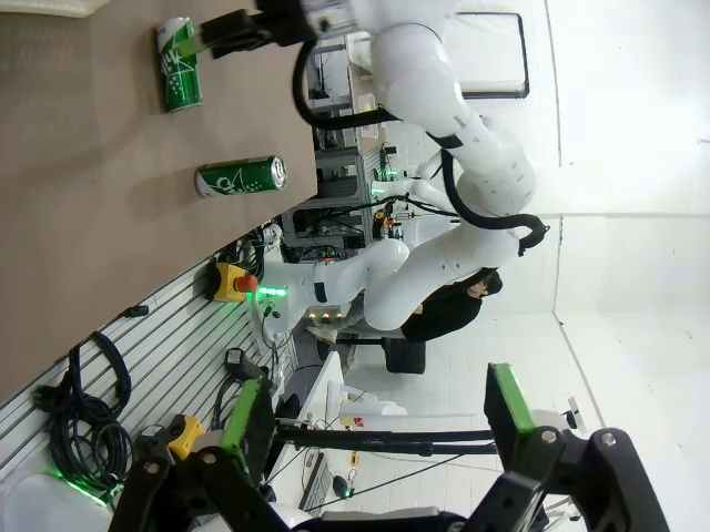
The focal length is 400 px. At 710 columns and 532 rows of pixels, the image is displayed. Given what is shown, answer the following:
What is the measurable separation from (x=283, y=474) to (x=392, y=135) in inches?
145.69

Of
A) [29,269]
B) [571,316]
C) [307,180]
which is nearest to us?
[29,269]

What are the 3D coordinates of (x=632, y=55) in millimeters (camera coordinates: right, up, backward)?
(3000, 2365, -3167)

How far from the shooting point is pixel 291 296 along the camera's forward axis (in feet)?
3.331

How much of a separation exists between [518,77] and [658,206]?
7.168 feet

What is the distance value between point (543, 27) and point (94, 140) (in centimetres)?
447.6

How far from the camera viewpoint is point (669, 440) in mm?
2265

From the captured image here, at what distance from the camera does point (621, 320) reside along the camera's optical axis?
392.9 centimetres

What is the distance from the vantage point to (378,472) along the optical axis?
7.923 ft

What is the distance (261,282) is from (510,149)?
71.3cm

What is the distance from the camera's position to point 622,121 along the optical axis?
346.7 cm

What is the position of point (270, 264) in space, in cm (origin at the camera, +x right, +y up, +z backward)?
(-23.3, 2.3, -105.3)

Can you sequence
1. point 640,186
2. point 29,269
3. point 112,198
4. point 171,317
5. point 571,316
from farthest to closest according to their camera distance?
point 571,316, point 640,186, point 171,317, point 112,198, point 29,269

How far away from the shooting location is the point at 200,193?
0.582 m

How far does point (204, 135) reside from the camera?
0.584 m

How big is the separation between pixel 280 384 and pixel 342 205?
183.4cm

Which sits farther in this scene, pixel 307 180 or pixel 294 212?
pixel 294 212

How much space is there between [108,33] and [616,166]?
4637mm

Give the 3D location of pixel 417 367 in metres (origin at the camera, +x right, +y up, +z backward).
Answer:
(0.580, -0.913, -3.769)

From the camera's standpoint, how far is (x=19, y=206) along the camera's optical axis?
0.273 metres

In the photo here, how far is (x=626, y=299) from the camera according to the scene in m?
4.117

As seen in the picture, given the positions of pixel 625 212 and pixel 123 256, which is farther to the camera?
pixel 625 212
